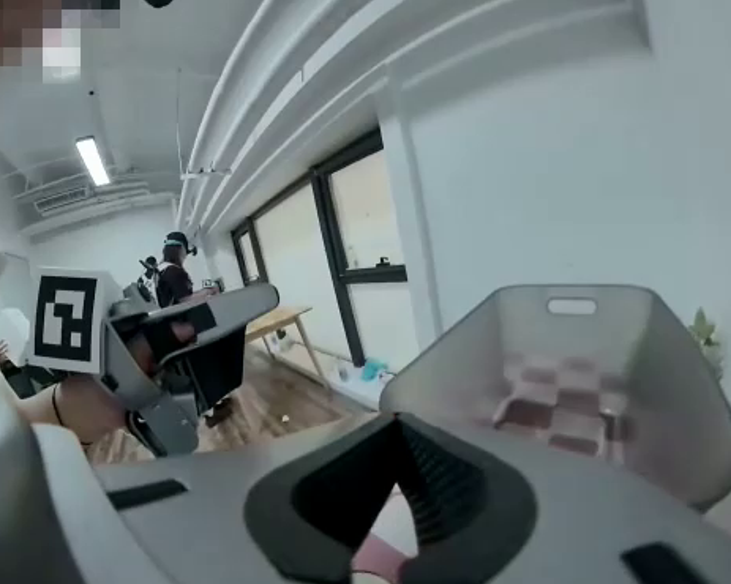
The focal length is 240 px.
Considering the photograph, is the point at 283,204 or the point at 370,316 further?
the point at 283,204

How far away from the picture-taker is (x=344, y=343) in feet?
6.602

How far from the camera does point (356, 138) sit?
1273 millimetres

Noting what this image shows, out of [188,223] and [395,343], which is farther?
[188,223]

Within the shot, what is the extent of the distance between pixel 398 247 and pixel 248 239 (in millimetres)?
2273

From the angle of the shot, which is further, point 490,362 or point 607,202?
point 607,202

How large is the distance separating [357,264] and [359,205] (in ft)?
1.307

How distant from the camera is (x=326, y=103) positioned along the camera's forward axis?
3.567ft

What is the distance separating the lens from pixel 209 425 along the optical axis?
1545 mm

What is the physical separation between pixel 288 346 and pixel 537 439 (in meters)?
2.603

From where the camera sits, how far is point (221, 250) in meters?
3.202

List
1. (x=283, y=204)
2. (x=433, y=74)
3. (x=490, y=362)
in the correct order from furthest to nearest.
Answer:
1. (x=283, y=204)
2. (x=433, y=74)
3. (x=490, y=362)

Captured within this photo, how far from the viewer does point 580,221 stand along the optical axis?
0.528 meters

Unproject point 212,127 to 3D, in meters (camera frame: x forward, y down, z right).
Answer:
(1.066, -0.901, -0.870)

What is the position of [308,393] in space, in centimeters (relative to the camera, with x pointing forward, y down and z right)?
(181.6, 81.2, -46.8)

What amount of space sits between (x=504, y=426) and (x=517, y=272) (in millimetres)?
557

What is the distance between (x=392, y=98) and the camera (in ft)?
2.661

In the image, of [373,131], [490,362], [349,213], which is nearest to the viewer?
[490,362]

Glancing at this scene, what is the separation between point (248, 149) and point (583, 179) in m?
1.908

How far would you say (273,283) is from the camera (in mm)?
2677

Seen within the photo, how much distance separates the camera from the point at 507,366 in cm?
40.0

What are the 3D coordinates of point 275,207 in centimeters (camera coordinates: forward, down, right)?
(221.5, -81.8, -88.7)

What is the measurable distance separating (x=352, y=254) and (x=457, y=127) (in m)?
1.084
